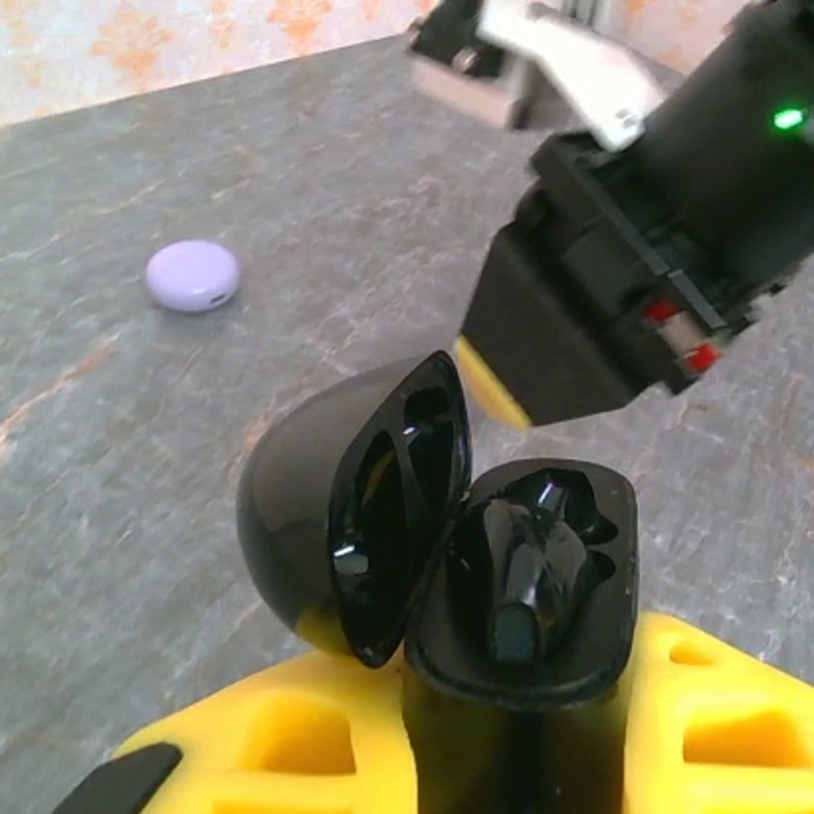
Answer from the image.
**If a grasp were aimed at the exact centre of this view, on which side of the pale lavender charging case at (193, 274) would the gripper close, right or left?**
Right.

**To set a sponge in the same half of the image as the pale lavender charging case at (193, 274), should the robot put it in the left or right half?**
Left.

